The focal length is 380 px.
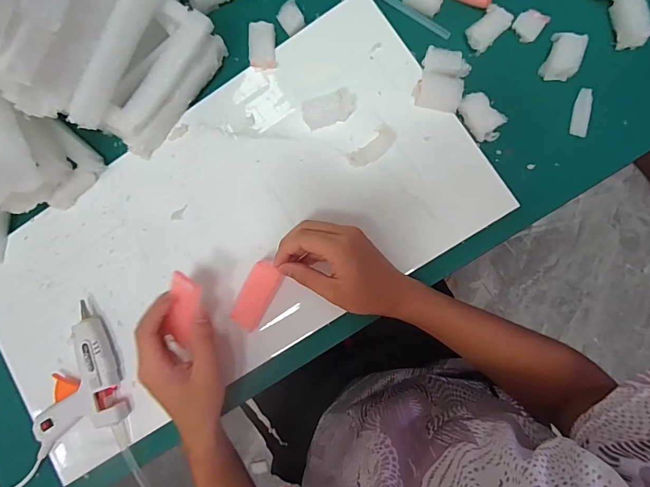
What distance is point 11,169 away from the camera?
348 mm

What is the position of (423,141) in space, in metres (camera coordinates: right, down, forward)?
(0.107, -0.111, 0.413)

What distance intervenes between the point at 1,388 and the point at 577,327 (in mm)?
1224

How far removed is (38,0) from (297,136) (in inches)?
9.65

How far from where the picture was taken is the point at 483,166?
402 millimetres

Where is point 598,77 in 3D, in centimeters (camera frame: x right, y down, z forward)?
(28.5, -17.3, 39.9)

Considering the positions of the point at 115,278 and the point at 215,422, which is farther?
the point at 115,278

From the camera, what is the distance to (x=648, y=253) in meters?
1.031

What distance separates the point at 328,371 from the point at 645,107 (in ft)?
1.578

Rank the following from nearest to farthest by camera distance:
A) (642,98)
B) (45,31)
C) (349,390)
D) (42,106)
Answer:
(45,31) < (42,106) < (642,98) < (349,390)

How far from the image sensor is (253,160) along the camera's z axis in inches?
17.00

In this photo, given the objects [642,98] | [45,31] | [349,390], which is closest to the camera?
[45,31]

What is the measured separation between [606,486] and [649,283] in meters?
1.069

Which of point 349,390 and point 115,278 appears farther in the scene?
point 349,390

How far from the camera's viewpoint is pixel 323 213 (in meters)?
0.423

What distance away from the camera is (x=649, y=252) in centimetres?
103.1

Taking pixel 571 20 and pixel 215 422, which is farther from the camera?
pixel 571 20

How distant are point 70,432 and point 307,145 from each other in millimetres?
418

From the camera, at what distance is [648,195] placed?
1.037 meters

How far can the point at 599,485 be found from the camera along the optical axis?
0.692ft

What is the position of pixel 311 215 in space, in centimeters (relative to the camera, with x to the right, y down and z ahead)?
(-1.6, -3.1, 42.1)

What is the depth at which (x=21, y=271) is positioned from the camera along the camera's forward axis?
44.4cm

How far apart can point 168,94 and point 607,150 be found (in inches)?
18.38
